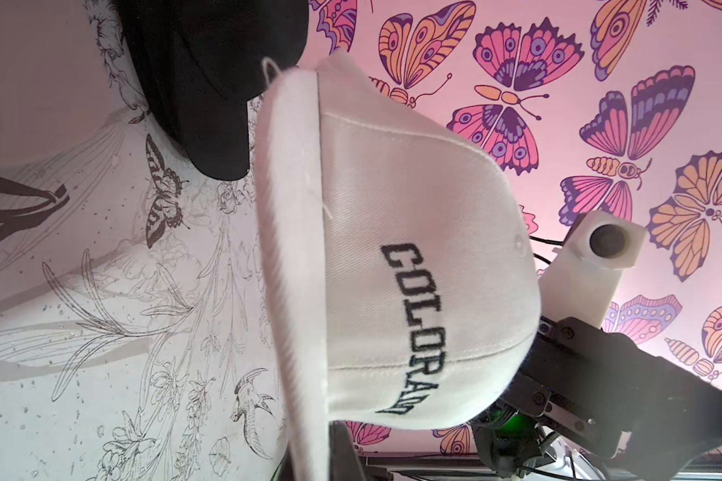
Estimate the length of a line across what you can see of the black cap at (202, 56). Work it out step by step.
Actual size ≈ 14.6 cm
Opposite edges: (130, 56), (300, 56)
Size in pixels = 300 - 130 = 170 px
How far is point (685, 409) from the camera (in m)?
0.18
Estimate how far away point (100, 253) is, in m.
0.24
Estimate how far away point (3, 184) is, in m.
0.18
